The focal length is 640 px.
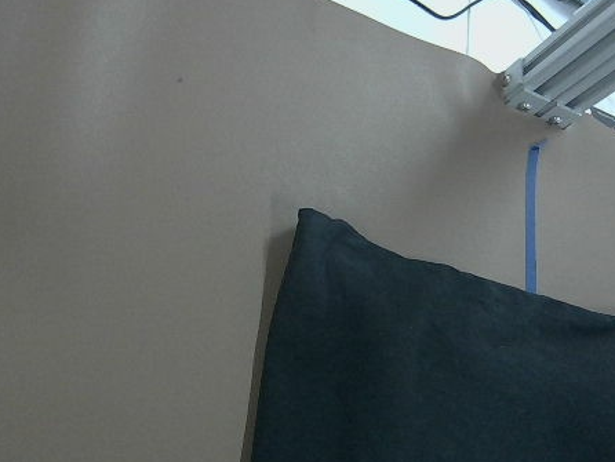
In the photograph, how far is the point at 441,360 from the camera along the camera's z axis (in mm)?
408

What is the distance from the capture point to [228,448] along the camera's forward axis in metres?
0.339

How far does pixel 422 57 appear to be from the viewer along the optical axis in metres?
0.504

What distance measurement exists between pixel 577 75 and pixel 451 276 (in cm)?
18.6

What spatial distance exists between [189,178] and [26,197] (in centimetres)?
9.0

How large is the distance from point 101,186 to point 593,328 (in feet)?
1.180

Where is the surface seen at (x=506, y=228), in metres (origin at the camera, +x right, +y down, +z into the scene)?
(0.149, -0.002, 0.477)

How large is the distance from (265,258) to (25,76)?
0.170m

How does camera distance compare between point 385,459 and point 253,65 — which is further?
point 253,65

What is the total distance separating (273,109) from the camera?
43.0 cm

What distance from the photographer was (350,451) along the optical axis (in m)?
0.357

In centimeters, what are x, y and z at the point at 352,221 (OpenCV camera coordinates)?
(3.0, -0.6, 42.5)

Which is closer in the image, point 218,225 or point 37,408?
point 37,408

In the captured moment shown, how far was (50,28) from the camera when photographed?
1.266ft

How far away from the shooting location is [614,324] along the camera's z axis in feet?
1.577

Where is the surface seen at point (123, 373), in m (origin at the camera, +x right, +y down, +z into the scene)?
(-0.095, 0.073, 0.331)

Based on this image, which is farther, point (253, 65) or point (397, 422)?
point (253, 65)

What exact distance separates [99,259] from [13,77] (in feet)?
0.378

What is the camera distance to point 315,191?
42.2 centimetres

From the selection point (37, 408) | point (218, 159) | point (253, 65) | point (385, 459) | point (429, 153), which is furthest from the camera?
point (429, 153)

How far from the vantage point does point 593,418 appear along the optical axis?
0.439 m

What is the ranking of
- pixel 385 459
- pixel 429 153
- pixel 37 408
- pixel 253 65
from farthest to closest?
pixel 429 153, pixel 253 65, pixel 385 459, pixel 37 408

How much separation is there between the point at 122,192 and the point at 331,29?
0.679 ft
